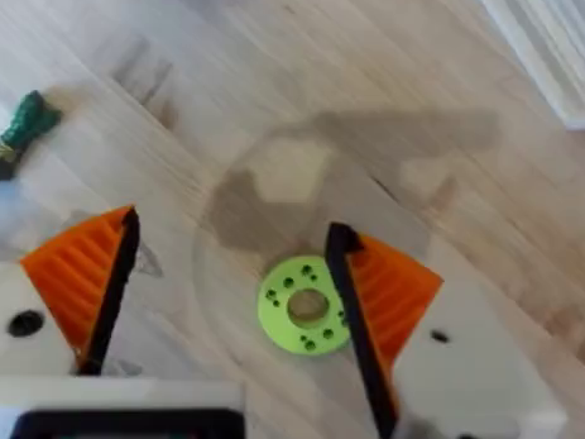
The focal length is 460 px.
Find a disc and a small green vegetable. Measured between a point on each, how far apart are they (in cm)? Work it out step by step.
Disc: pixel (305, 305), depth ≈ 41.7 cm
Small green vegetable: pixel (14, 138), depth ≈ 42.2 cm
Difference across the image ≈ 30.4 cm
Depth difference = 42.2 - 41.7 = 0.5 cm
Total distance = √(difference across the image² + depth difference²) = √(30.4² + 0.5²) = 30.4 cm
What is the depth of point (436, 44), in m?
0.38
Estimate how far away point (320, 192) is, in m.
0.41
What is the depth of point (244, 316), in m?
0.43
